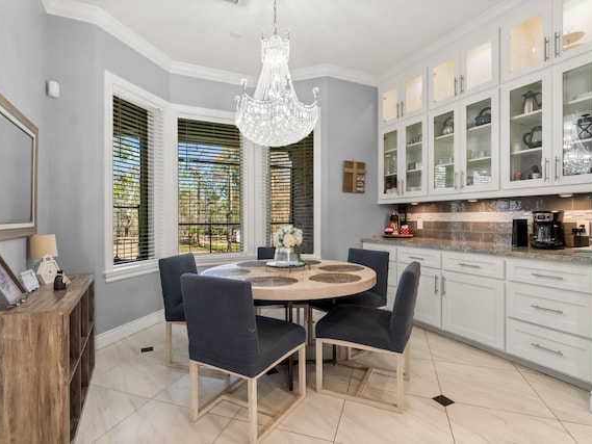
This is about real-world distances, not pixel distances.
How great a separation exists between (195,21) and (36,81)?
54.3 inches

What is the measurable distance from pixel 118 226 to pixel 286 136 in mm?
1855

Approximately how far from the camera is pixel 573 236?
2.85m

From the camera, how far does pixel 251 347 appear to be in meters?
1.73

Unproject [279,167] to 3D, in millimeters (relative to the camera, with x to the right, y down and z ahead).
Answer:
(-210, -676, 4340)

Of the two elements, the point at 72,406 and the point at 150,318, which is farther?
the point at 150,318

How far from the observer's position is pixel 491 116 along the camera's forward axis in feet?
10.1

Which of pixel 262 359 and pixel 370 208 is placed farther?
pixel 370 208

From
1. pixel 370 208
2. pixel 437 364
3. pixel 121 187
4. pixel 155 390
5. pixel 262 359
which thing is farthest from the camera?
pixel 370 208

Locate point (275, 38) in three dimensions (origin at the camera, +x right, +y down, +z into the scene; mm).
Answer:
(-160, -1396, 2647)

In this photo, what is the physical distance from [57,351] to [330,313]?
1574 millimetres

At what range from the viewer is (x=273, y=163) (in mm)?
4350

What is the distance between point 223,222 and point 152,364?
1.90m

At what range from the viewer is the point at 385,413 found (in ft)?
6.71

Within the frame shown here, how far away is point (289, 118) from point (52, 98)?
6.42 ft

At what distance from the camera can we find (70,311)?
1.64 metres

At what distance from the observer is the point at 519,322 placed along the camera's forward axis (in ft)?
8.71

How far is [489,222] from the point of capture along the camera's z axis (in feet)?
11.5

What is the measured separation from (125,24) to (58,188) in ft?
5.23

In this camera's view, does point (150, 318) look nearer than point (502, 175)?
No

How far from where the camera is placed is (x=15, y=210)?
2.05 metres

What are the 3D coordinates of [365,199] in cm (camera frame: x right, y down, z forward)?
(86, -28, 430)

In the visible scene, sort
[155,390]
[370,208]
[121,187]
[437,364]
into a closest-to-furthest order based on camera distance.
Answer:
1. [155,390]
2. [437,364]
3. [121,187]
4. [370,208]
